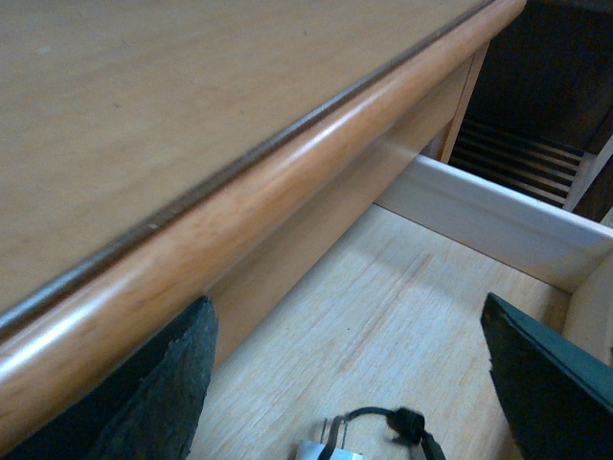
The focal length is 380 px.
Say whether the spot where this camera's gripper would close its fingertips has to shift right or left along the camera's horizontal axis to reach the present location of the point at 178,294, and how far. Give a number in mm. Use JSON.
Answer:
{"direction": "left", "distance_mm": 38}

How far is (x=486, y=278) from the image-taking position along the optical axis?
326 mm

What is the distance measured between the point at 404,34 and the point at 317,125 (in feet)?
0.315

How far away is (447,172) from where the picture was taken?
0.317 m

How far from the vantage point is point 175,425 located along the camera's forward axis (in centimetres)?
7.3

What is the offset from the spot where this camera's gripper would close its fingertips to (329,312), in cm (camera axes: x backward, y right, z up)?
(-20.2, 1.0, -4.0)

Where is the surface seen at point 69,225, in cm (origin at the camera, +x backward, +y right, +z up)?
(-8.6, -5.4, 0.2)

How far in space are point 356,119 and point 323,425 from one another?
0.647 feet

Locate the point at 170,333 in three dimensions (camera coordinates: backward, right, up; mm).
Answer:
(-82, -29, -21)

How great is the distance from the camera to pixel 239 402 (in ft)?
0.839

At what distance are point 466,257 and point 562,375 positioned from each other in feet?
0.938

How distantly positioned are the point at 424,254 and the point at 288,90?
249mm

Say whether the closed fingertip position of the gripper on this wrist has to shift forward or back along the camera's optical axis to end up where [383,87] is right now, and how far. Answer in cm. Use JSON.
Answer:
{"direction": "forward", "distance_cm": 4.2}

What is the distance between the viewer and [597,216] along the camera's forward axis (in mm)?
523

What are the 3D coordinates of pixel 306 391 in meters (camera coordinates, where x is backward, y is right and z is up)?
(-0.261, 0.000, -0.107)

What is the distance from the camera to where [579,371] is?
2.70 inches

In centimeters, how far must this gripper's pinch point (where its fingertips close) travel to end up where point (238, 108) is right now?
7.2

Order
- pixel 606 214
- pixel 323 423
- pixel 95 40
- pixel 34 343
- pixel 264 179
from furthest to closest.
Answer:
pixel 606 214 → pixel 323 423 → pixel 95 40 → pixel 264 179 → pixel 34 343

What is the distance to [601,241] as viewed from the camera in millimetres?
275

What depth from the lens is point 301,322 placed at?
29.8 cm

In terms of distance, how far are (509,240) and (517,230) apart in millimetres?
12

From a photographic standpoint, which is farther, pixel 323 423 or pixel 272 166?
pixel 323 423

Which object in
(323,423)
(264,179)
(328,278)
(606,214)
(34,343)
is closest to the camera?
(34,343)

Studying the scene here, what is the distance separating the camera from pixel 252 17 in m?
0.189

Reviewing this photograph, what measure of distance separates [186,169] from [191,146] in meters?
0.011

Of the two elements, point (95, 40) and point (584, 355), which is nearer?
point (584, 355)

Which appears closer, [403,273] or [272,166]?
[272,166]
